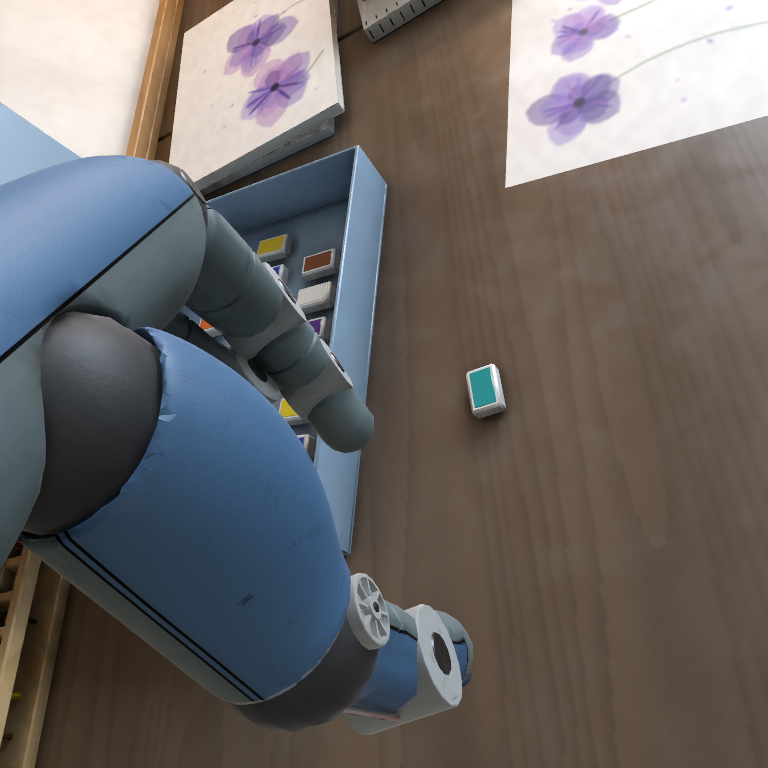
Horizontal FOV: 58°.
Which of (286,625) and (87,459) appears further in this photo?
(286,625)

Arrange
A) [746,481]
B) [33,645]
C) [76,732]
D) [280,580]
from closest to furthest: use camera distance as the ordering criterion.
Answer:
[280,580] < [746,481] < [76,732] < [33,645]

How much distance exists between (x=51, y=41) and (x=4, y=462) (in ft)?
2.94

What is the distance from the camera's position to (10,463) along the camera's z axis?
0.09m

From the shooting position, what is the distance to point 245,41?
0.74 metres

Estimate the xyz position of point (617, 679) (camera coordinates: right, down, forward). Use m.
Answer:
(0.108, 0.137, 0.319)

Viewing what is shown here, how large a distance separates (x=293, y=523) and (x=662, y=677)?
0.25 meters

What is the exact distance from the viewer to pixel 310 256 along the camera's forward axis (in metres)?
0.54

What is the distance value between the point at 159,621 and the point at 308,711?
0.04 meters

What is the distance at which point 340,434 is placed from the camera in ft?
0.94

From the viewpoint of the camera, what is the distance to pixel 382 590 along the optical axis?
0.40 meters

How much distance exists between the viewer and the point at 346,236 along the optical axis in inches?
18.91

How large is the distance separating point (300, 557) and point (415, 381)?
1.068 feet

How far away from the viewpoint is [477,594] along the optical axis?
369mm

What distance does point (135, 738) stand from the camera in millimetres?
434

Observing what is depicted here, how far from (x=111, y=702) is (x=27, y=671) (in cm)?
8.3

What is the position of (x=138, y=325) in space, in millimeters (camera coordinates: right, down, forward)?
(-50, -12, 139)

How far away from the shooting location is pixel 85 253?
12.5cm

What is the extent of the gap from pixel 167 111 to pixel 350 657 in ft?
2.64

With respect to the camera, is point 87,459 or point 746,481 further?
point 746,481

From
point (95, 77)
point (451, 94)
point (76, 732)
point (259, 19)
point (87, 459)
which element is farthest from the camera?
point (95, 77)

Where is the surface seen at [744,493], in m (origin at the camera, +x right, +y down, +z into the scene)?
(0.172, 0.052, 0.328)

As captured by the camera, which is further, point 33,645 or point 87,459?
point 33,645
